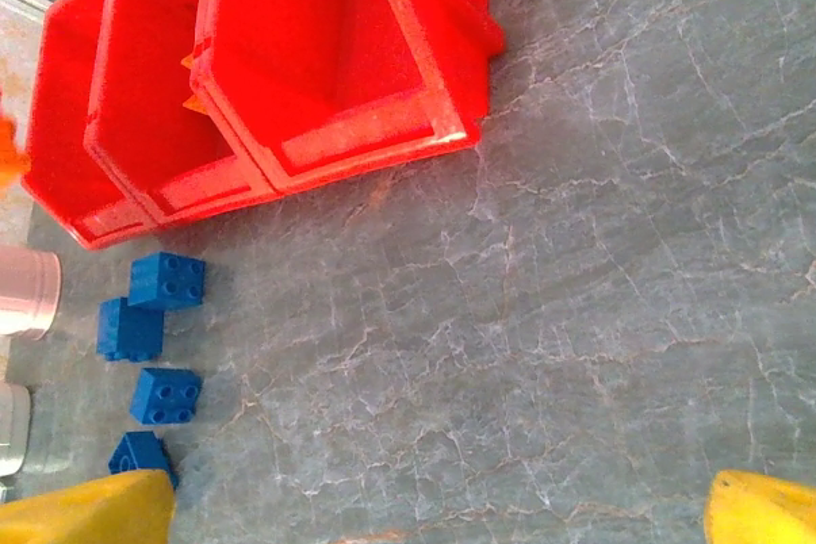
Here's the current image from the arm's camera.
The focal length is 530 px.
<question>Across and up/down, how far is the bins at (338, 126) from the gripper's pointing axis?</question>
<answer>left: 45 mm / up: 38 mm</answer>
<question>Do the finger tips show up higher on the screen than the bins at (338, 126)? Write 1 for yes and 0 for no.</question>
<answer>0</answer>
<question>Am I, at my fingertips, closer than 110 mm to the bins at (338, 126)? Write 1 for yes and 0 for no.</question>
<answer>0</answer>
